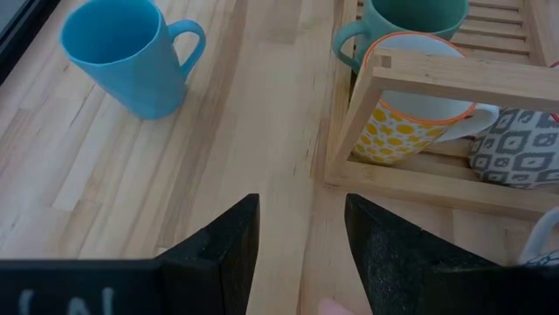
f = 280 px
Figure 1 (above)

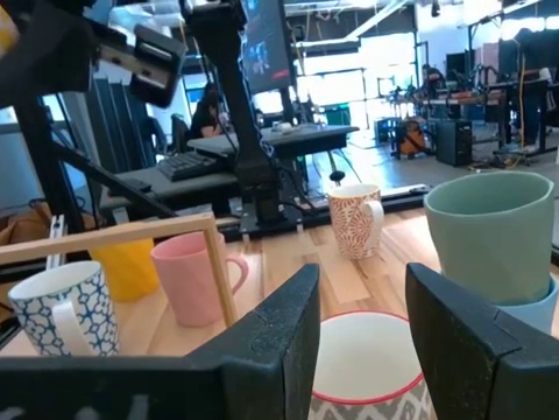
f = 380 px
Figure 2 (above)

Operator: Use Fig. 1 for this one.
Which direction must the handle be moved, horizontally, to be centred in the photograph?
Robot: right
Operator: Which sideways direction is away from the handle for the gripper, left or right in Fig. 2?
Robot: right
